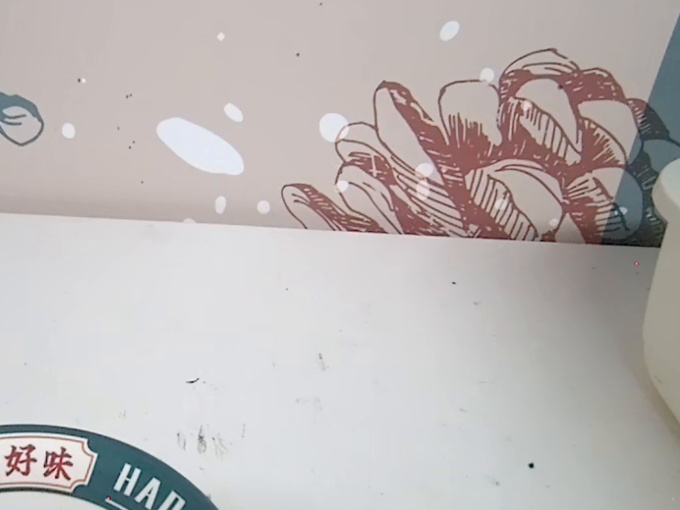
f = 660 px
Depth of point <582, 246> from the viewer? [inches]
=> ~20.6 inches
depth of point <442, 16>
[inches]
=> ~18.7 inches
Tell me how far into the scene point <437, 222> sits, measured from the camera. [inches]
=> ~20.7 inches
